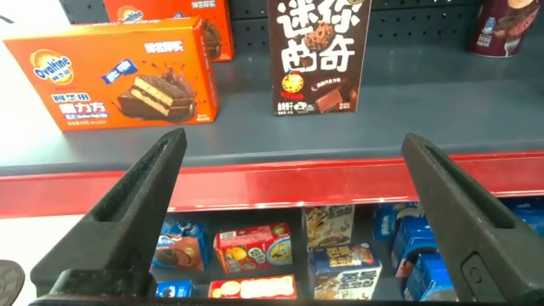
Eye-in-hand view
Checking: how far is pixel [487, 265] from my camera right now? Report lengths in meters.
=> Pixel [487, 265] sits about 0.074 meters away.
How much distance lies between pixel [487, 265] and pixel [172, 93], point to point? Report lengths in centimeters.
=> 23.2 centimeters or so.
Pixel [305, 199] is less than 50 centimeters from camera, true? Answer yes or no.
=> Yes.
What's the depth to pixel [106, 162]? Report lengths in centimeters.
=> It's about 21.0 centimeters away.
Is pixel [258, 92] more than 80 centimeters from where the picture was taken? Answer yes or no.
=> No.
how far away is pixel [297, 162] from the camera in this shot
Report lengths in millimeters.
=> I'd estimate 213 millimeters.
